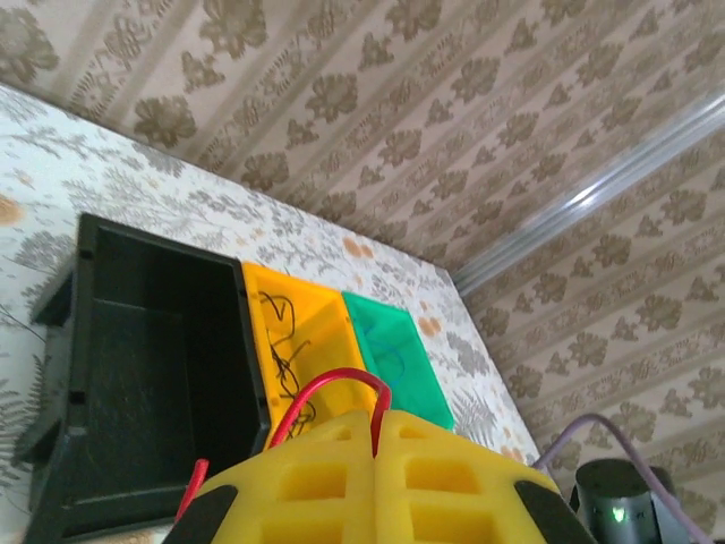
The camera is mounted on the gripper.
sensor-to-point [201, 355] distance ... 35 cm
sensor-to-point [164, 201] distance ... 45 cm
sensor-to-point [33, 87] distance ... 42 cm
sensor-to-point [128, 120] distance ... 48 cm
